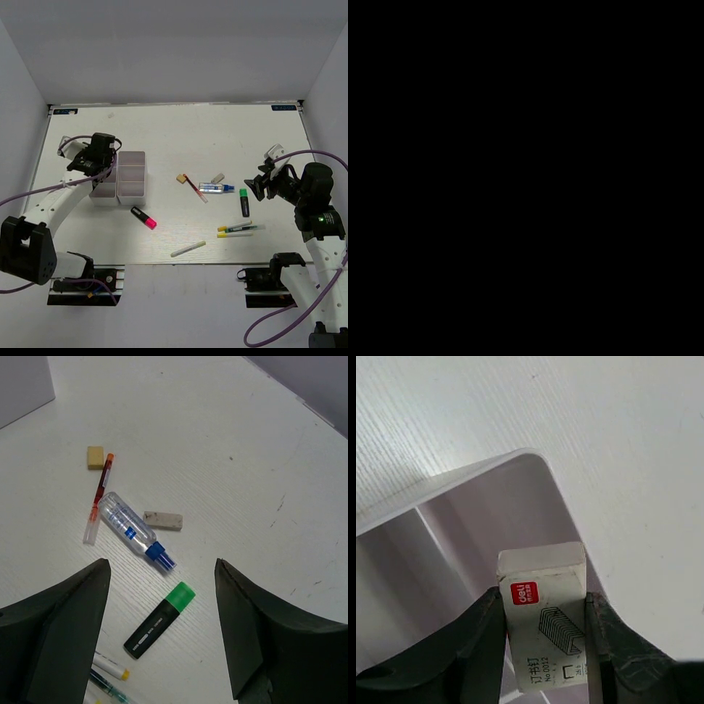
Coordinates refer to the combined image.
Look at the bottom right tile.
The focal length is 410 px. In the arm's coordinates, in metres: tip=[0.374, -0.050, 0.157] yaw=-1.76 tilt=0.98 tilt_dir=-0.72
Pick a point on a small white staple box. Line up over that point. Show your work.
Small white staple box: pixel (540, 572)
Going straight down, the gripper lands at: (546, 598)
Error right in the image ≈ -0.010 m
Error up in the image ≈ 0.012 m
Image right, in the arm's axes = (cos(yaw), sin(yaw)) = (cos(-1.76), sin(-1.76)) = (-0.188, -0.982)
Image up, in the arm's axes = (-sin(yaw), cos(yaw)) = (0.982, -0.188)
Move = error right · image right + error up · image up = -0.010 · (-0.188, -0.982) + 0.012 · (0.982, -0.188) = (0.014, 0.008) m
New position = tip + move = (0.374, -0.050) + (0.014, 0.008) = (0.388, -0.042) m
Length of the move = √(0.014² + 0.008²) = 0.016 m
Lined up before moving (within 0.02 m)? 0.016 < 0.02, so yes
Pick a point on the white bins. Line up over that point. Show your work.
White bins: pixel (445, 487)
Going straight down, the gripper lands at: (546, 598)
Error right in the image ≈ -0.027 m
Error up in the image ≈ 0.042 m
Image right, in the arm's axes = (cos(yaw), sin(yaw)) = (cos(-1.76), sin(-1.76)) = (-0.188, -0.982)
Image up, in the arm's axes = (-sin(yaw), cos(yaw)) = (0.982, -0.188)
Move = error right · image right + error up · image up = -0.027 · (-0.188, -0.982) + 0.042 · (0.982, -0.188) = (0.046, 0.019) m
New position = tip + move = (0.374, -0.050) + (0.046, 0.019) = (0.420, -0.031) m
Length of the move = √(0.046² + 0.019²) = 0.050 m
Lined up before moving (within 0.02 m)? 0.050 ≥ 0.02, so no
